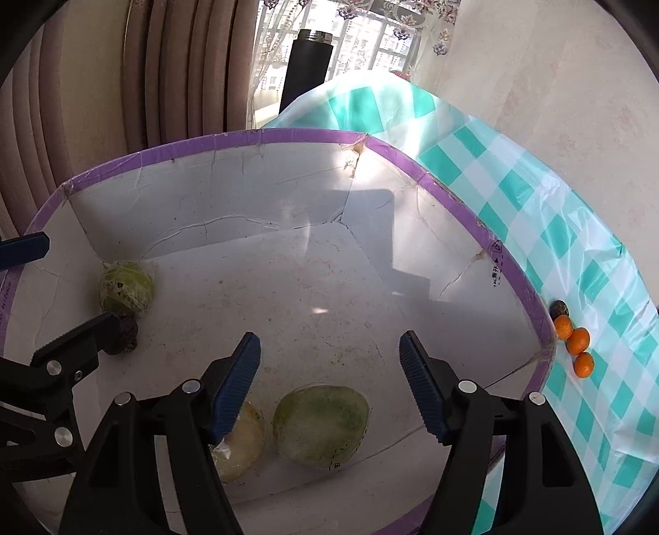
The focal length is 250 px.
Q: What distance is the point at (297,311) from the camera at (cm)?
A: The camera is 22.0 centimeters from the point at (297,311).
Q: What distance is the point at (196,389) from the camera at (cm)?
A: The camera is 6.8 centimeters from the point at (196,389).
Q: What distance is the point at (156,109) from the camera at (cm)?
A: The camera is 45.3 centimeters from the point at (156,109).
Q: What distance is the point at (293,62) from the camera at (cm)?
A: The camera is 29.3 centimeters from the point at (293,62).
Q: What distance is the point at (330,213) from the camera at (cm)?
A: The camera is 29.0 centimeters from the point at (330,213).
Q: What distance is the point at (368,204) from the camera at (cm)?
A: The camera is 25.6 centimeters from the point at (368,204).
